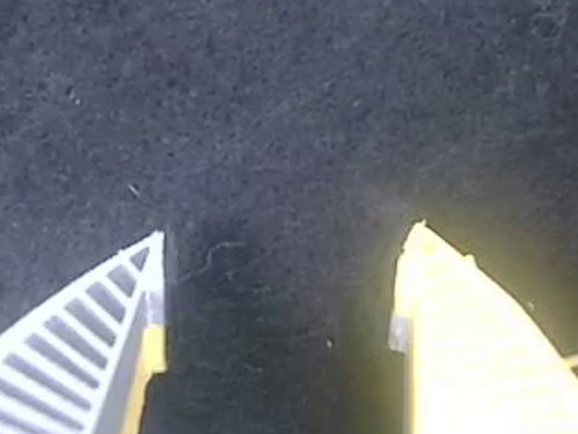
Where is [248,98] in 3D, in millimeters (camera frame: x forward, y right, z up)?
(133, -6, 19)

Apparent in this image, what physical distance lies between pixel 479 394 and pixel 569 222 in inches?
2.25

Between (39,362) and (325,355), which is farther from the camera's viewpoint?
(325,355)

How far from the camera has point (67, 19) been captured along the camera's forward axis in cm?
12.8

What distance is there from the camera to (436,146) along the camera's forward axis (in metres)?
0.138

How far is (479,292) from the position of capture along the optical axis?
112mm

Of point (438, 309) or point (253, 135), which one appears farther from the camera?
point (253, 135)

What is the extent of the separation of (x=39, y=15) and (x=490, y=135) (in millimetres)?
75

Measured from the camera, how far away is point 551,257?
0.143 metres

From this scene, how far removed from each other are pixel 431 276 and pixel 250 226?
33 mm

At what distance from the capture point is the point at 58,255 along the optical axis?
0.132 metres

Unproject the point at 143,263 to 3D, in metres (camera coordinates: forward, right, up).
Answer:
(0.116, -0.020, -0.006)

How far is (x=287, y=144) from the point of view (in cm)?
13.5

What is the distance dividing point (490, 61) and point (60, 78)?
69 millimetres

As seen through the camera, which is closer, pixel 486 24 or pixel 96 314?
pixel 96 314

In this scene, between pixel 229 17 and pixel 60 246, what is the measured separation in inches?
1.77

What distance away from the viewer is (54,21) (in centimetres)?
12.8

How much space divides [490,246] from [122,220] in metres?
0.060

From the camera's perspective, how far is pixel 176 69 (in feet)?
0.430

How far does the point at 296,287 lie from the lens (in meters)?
0.137

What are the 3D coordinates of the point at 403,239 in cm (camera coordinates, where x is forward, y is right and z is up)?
(13.9, 1.9, -0.4)
